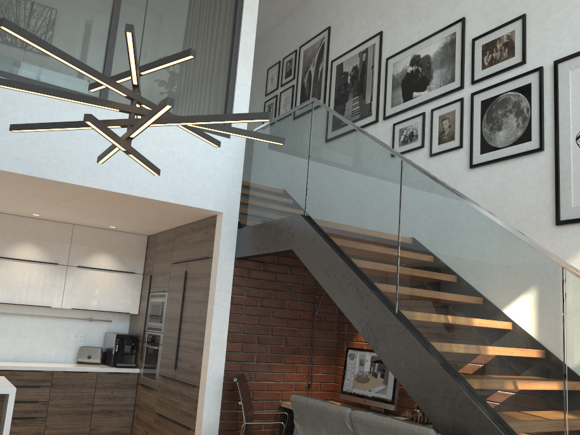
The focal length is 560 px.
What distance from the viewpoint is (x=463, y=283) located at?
114 inches

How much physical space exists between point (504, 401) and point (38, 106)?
3.84m

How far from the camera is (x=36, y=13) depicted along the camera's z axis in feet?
14.7

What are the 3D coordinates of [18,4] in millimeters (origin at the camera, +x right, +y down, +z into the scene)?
(-2114, -1657, 4429)

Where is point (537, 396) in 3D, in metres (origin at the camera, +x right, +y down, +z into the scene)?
(1.09, 0.78, 2.44)

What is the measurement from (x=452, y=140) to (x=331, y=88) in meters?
2.10

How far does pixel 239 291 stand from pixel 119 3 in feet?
8.86

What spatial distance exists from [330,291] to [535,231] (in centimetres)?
150

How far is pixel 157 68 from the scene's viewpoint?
2.03 m

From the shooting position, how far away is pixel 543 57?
4085mm

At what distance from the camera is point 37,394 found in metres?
5.73

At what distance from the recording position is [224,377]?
4906 mm

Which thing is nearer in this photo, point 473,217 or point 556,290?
point 556,290

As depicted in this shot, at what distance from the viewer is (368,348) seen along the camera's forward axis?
515cm

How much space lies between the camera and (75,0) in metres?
4.67

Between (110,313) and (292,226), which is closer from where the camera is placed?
(292,226)

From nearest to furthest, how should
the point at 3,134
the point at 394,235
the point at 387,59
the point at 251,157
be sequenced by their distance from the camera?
the point at 394,235 → the point at 3,134 → the point at 251,157 → the point at 387,59

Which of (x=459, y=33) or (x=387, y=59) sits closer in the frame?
(x=459, y=33)

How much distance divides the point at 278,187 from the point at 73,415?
339cm

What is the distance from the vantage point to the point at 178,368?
537 cm

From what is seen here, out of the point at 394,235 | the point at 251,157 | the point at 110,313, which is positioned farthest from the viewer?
the point at 110,313

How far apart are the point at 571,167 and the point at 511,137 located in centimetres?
57

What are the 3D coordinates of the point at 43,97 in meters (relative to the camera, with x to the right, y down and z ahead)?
(-1.91, -0.93, 4.39)
